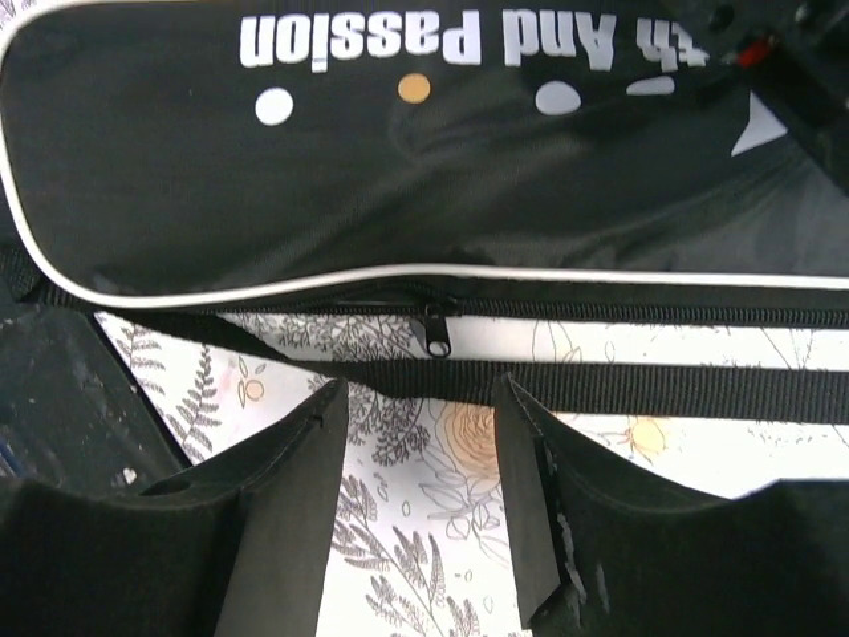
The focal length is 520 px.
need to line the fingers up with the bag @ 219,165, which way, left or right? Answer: From what I can see, left.
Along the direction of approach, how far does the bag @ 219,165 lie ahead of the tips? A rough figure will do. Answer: 6 cm.
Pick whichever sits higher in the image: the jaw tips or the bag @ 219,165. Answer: The bag @ 219,165 is higher in the image.
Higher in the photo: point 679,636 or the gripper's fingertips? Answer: In the photo, the gripper's fingertips appear higher than point 679,636.
